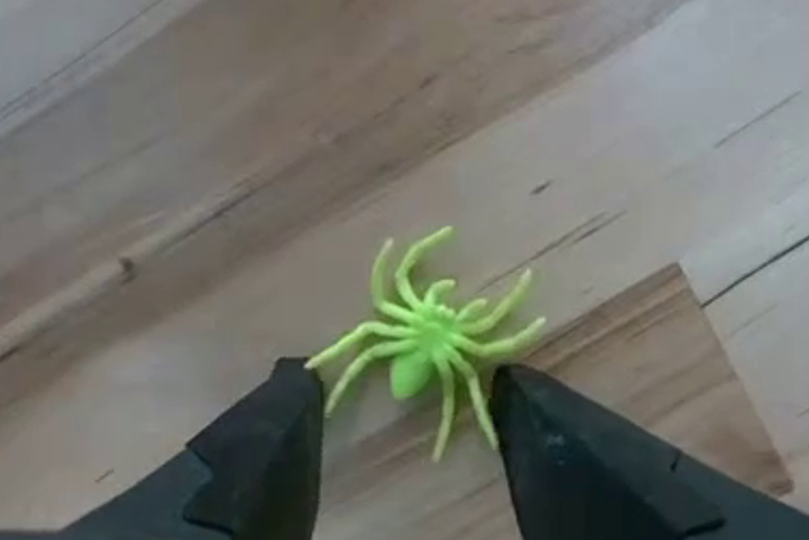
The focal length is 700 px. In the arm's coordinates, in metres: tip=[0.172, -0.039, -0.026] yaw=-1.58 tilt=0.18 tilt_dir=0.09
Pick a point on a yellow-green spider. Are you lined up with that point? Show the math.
Yellow-green spider: at (429, 332)
Where the gripper would land: (423, 396)
Offset right in the picture ≈ 0.000 m
Offset up in the picture ≈ 0.013 m
Picture right, in the arm's axes = (cos(yaw), sin(yaw)) = (cos(-1.58), sin(-1.58)) = (-0.009, -1.000)
Picture up, in the arm's axes = (-sin(yaw), cos(yaw)) = (1.000, -0.009)
Move = offset right * picture right + offset up * picture up = 0.000 * (-0.009, -1.000) + 0.013 * (1.000, -0.009) = (0.013, 0.000) m
Target = tip + move = (0.172, -0.039) + (0.013, 0.000) = (0.185, -0.039) m
Length of the move = sqrt(0.013^2 + 0.000^2) = 0.013 m
Lined up (within 0.02 m)? 0.013 < 0.02, so yes
